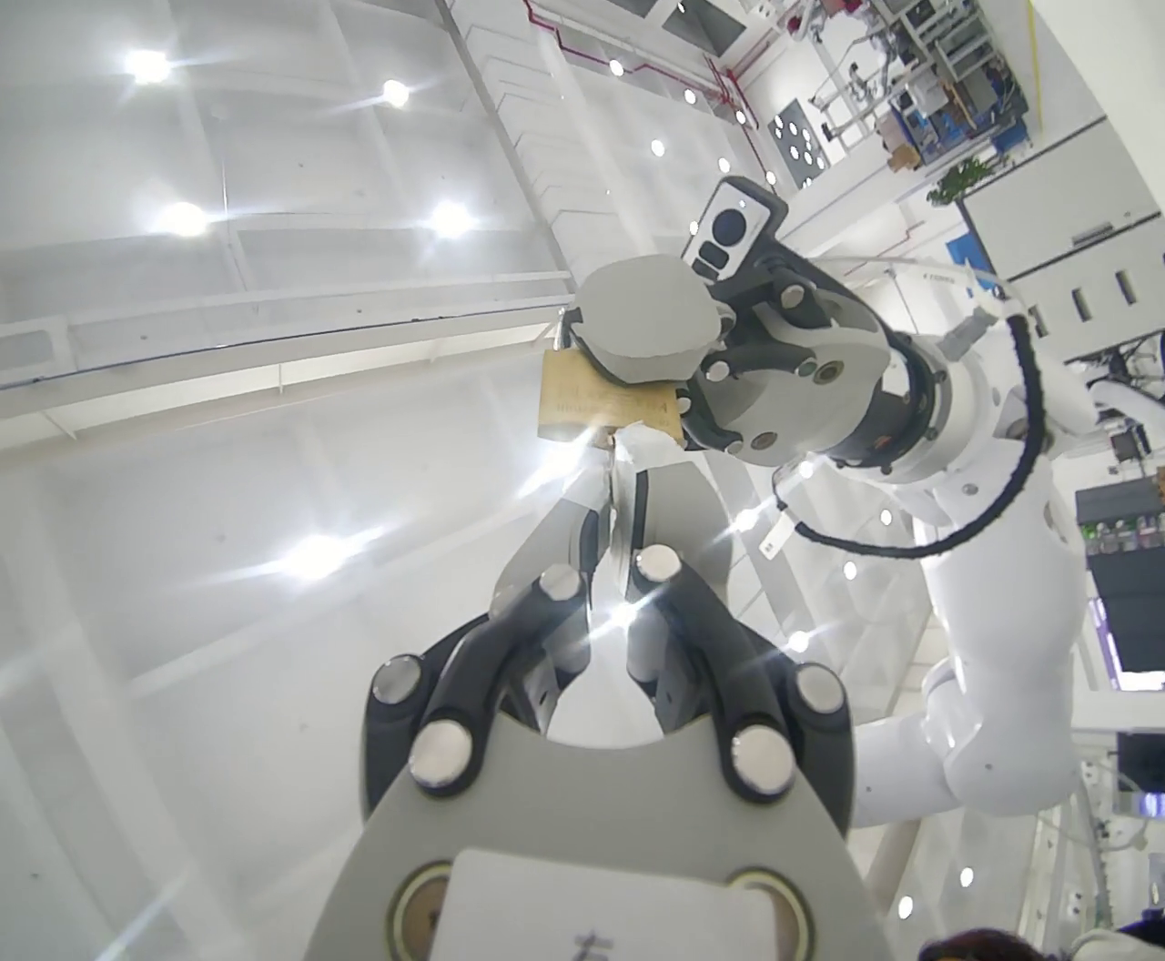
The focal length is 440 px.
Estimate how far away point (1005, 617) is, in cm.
27.2
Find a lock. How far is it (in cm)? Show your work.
Position in the image: (584, 400)
Edges: (540, 392), (677, 404)
Size in pixels = sqrt((677 - 540)^2 + (404 - 392)^2) = 138 px
True size ≈ 5.4 cm
Depth = focal length * true size / size in pixels = 440 * 5.4 / 138 = 17.2 cm
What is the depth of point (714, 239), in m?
0.210
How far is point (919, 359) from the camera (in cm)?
25.2
